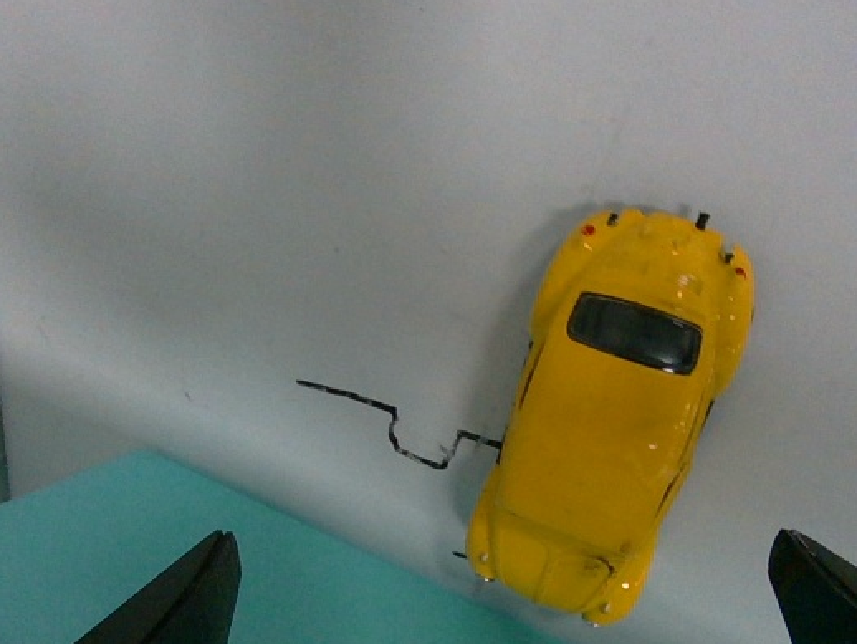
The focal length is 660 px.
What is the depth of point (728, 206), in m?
0.15
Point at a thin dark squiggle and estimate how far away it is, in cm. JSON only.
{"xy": [387, 424], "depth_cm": 19.4}
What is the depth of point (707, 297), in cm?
13.2
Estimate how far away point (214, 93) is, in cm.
18.1
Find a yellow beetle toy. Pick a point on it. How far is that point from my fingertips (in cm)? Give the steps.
Where the fingertips would meet: pixel (492, 536), depth ≈ 10.2 cm
Yellow beetle toy: pixel (617, 421), depth ≈ 13.3 cm
Forward = object depth − fingertip depth = 13.3 − 10.2 = 3.1 cm
Right of the fingertips ≈ 2.8 cm
Down from the fingertips ≈ -1.6 cm
Total distance = √(forward² + right² + down²) = √(3.1² + 2.8² + (-1.6)²) = 4.5 cm
